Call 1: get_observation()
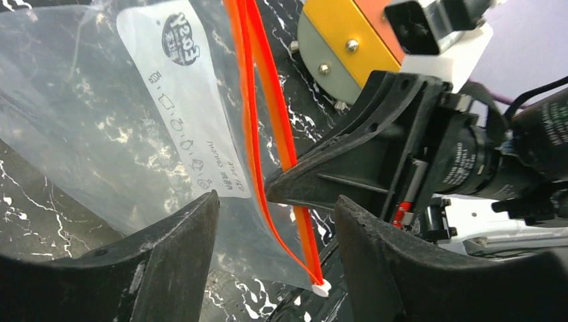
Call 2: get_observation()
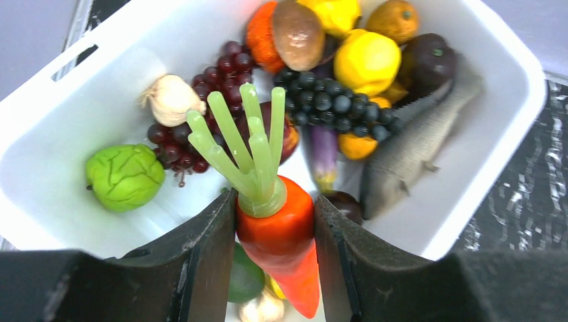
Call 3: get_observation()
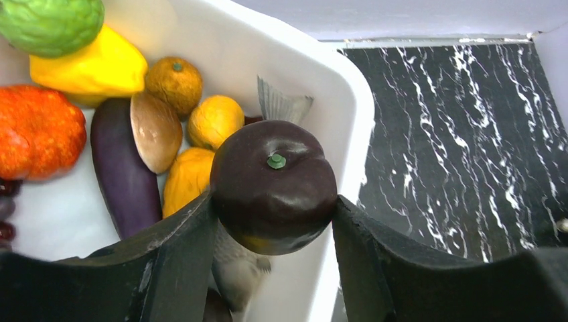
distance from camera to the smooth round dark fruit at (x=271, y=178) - 118 mm
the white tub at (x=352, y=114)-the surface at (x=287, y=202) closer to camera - The surface at (x=287, y=202)
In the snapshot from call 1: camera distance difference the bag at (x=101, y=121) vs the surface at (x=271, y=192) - 181 mm
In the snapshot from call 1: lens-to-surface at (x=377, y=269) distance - 81 mm
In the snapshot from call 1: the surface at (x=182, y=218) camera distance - 105 mm
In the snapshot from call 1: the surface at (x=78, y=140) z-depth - 350 mm
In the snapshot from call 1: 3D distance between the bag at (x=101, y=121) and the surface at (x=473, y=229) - 541 mm
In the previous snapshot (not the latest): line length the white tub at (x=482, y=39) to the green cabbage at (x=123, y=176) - 382 mm
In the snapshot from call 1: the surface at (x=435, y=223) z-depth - 446 mm
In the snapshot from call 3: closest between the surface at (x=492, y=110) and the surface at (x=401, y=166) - The surface at (x=401, y=166)
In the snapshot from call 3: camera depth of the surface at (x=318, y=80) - 245 mm
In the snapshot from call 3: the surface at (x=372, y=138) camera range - 416 mm
